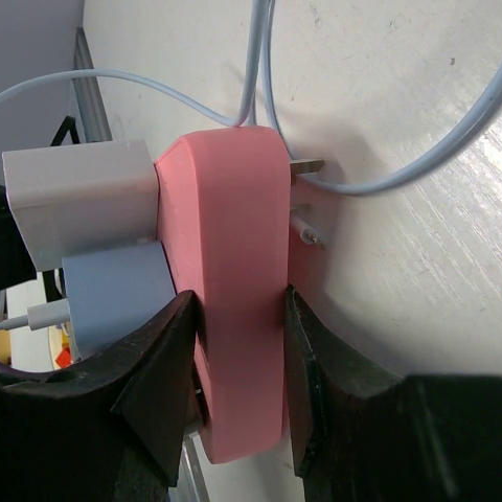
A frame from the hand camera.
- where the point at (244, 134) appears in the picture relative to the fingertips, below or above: above
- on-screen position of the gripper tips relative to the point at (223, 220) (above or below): below
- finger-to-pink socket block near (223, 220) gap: 4.0 cm
